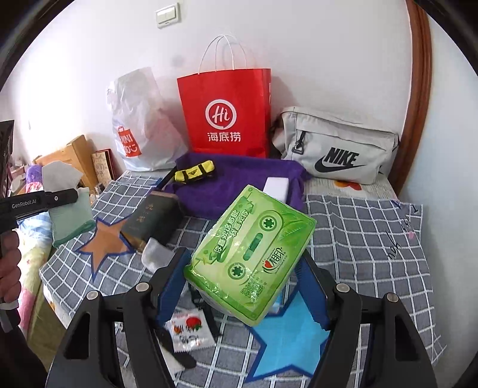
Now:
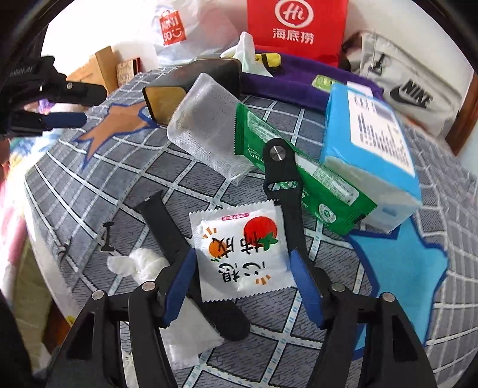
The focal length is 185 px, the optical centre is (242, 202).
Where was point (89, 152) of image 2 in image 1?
[93, 266]
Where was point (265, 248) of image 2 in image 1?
[197, 329]
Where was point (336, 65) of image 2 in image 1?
[264, 154]
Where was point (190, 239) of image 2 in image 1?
[164, 325]
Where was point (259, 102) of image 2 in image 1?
[197, 224]
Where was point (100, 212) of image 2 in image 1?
hidden
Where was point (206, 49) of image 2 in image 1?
[159, 160]
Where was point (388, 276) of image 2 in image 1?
[274, 339]
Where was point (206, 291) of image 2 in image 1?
[175, 347]
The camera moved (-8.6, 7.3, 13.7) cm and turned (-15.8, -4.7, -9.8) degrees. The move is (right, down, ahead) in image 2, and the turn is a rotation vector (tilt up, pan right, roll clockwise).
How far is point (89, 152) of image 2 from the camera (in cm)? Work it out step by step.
Match in image 1: (93, 266)
Lens distortion: too large to triangulate
Estimated depth: about 19.5 cm
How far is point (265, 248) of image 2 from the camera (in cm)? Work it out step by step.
Match in image 1: (197, 329)
Lens distortion: too large to triangulate
Estimated depth: about 11.5 cm
